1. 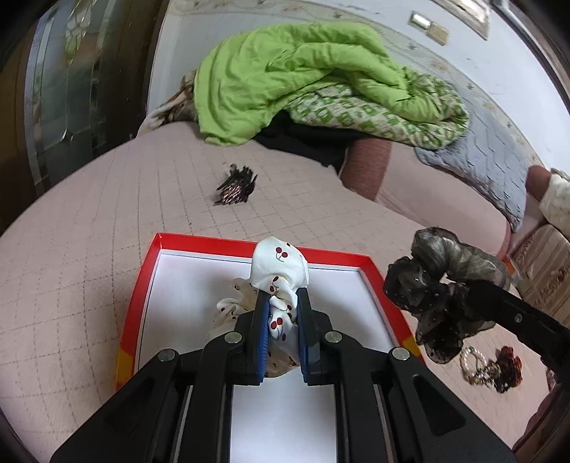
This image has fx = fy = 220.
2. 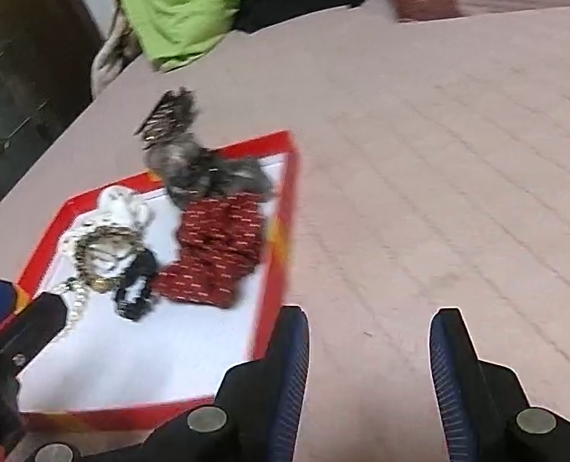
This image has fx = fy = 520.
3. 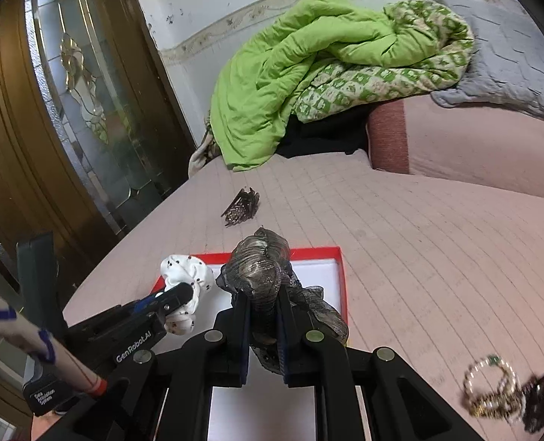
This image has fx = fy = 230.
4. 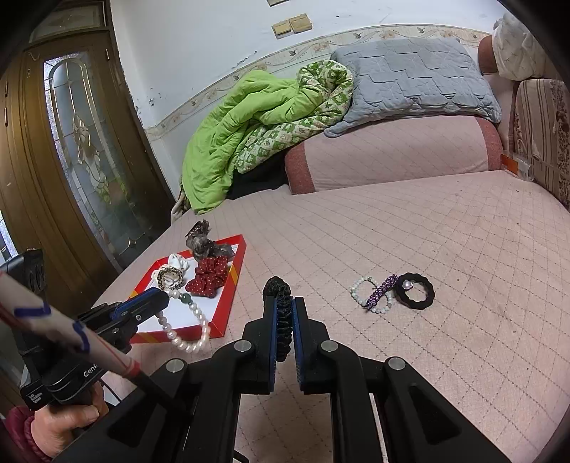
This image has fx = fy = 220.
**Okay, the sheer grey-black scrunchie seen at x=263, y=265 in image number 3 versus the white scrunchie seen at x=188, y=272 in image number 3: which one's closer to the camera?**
the sheer grey-black scrunchie

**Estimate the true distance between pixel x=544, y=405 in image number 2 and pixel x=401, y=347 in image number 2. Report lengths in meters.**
approximately 0.088 m

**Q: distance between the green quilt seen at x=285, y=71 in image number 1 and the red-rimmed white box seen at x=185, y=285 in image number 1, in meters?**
approximately 0.540 m

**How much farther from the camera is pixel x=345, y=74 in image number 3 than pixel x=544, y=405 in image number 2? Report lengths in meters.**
0.277 m

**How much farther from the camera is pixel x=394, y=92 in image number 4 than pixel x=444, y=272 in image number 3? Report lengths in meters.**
0.245 m

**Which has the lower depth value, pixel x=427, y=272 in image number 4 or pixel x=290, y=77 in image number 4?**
pixel x=427, y=272 in image number 4

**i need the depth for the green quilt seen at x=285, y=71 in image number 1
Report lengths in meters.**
approximately 0.441 m

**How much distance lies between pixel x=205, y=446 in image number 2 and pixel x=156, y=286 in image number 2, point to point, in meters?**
approximately 0.289 m

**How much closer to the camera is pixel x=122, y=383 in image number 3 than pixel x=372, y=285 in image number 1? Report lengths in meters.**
0.220 m

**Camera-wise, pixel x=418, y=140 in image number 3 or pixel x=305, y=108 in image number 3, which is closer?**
pixel x=418, y=140 in image number 3

